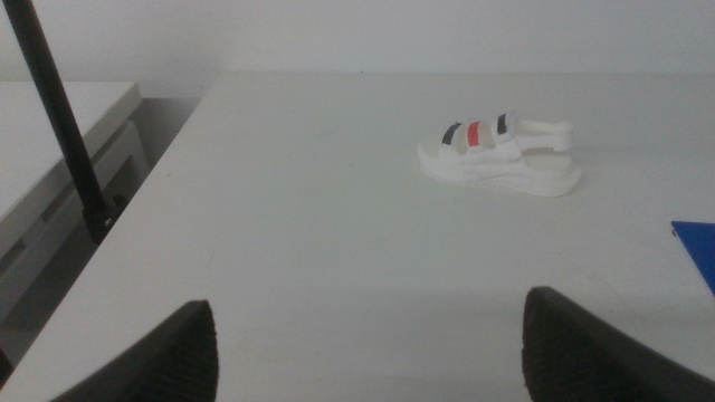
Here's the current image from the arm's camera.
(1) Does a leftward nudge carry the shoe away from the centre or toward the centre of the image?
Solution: Toward the centre
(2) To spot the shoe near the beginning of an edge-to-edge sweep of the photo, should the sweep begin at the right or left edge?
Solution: Right
